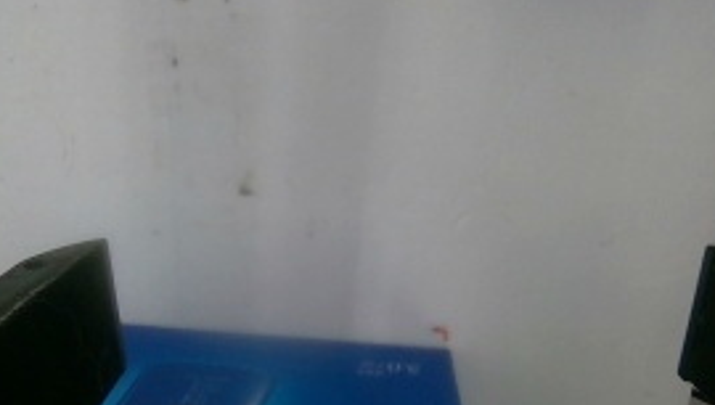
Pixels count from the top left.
When the spot at <488, 170> and the spot at <136, 403> are compared by camera distance, the farther is the spot at <488, 170>.
The z-distance from the camera to the spot at <536, 342> is 323 mm.
From the viewpoint of this photo, the spot at <541, 279> is 316 mm away.
The depth at the spot at <125, 234> is 323 mm.
From the viewpoint of this photo, the spot at <634, 138> is 299 mm away.
